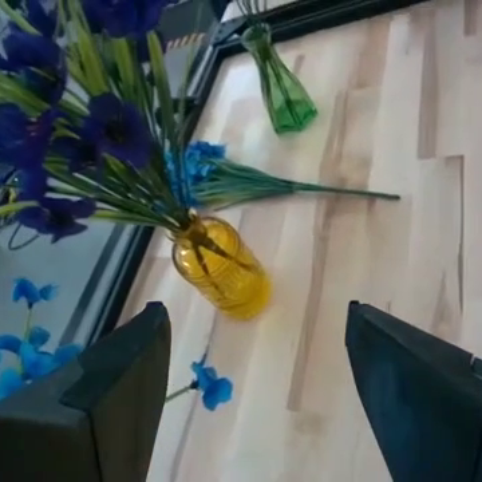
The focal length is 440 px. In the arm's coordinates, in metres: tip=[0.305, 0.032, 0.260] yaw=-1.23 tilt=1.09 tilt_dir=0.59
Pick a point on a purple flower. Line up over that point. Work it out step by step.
Purple flower: at (114, 122)
Spot straight below the gripper: below the picture
Error right in the picture ≈ -0.062 m
Error up in the picture ≈ 0.115 m
Picture right, in the arm's axes = (cos(yaw), sin(yaw)) = (cos(-1.23), sin(-1.23)) = (0.334, -0.942)
Picture up, in the arm's axes = (-sin(yaw), cos(yaw)) = (0.942, 0.334)
Move = error right · picture right + error up · picture up = -0.062 · (0.334, -0.942) + 0.115 · (0.942, 0.334) = (0.088, 0.097) m
Target = tip + move = (0.305, 0.032) + (0.088, 0.097) = (0.393, 0.129) m
Length of the move = √(0.088² + 0.097²) = 0.131 m
Lined up to begin with (within 0.02 m)? 0.131 ≥ 0.02, so no
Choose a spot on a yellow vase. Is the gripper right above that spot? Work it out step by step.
Yellow vase: at (226, 275)
Spot straight below the gripper: below the picture
Error right in the picture ≈ -0.101 m
Error up in the picture ≈ 0.173 m
Picture right, in the arm's axes = (cos(yaw), sin(yaw)) = (cos(-1.23), sin(-1.23)) = (0.334, -0.942)
Picture up, in the arm's axes = (-sin(yaw), cos(yaw)) = (0.942, 0.334)
Move = error right · picture right + error up · picture up = -0.101 · (0.334, -0.942) + 0.173 · (0.942, 0.334) = (0.129, 0.153) m
Target = tip + move = (0.305, 0.032) + (0.129, 0.153) = (0.434, 0.185) m
Length of the move = √(0.129² + 0.153²) = 0.200 m
Lined up (within 0.02 m)? 0.200 ≥ 0.02, so no
